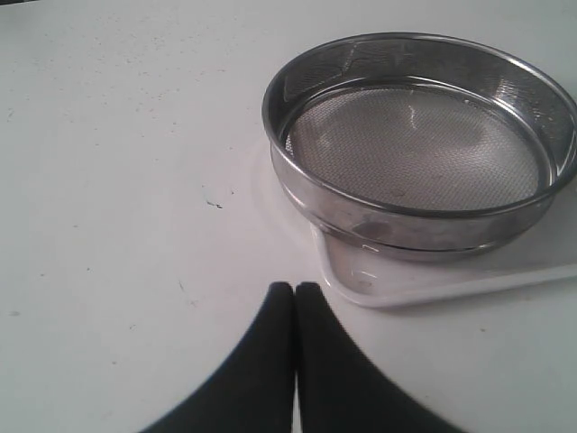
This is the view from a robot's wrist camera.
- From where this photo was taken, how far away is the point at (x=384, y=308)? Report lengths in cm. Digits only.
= 25.6
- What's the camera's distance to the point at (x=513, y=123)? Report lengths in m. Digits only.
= 0.346
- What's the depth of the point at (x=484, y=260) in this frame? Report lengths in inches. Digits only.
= 10.8
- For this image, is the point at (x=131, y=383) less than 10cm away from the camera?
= no
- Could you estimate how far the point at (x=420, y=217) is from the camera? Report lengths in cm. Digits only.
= 23.2
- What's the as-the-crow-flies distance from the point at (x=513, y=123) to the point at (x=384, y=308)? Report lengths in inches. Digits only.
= 7.6
